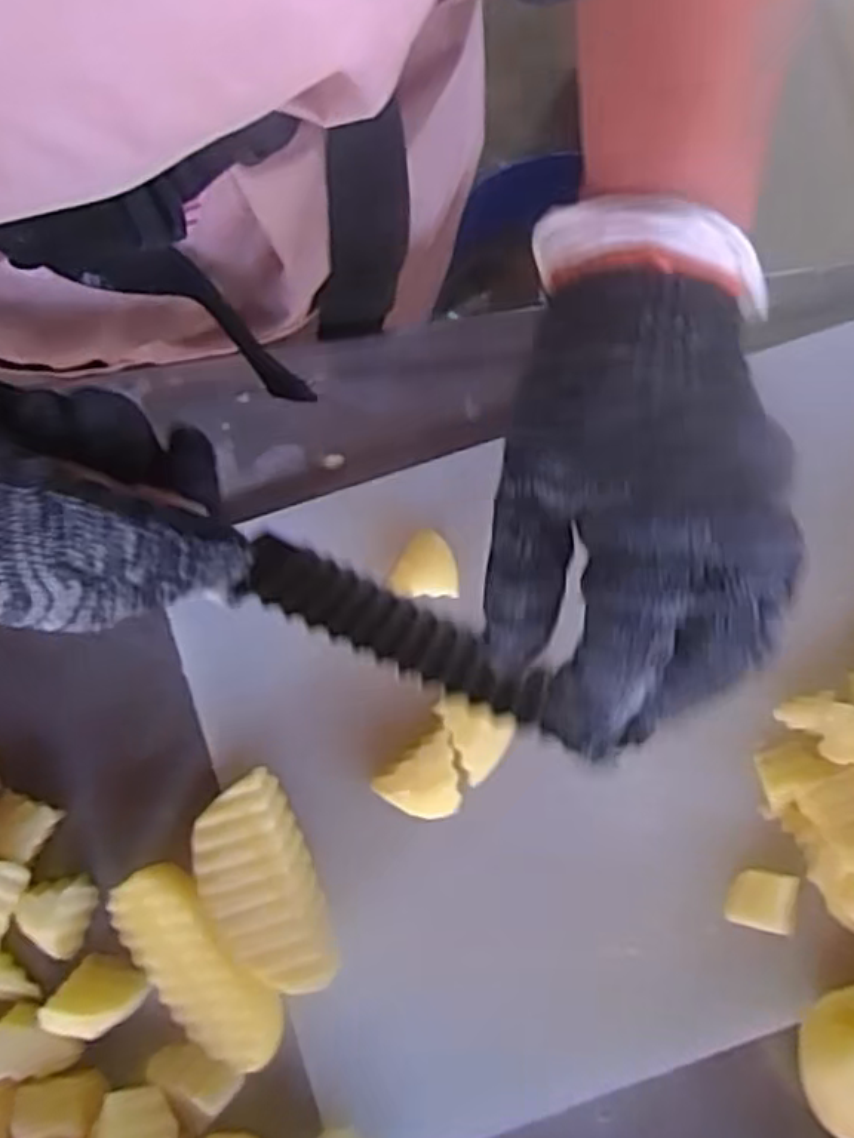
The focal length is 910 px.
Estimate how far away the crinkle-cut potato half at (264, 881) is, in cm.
33.9
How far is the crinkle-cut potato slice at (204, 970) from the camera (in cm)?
33.7
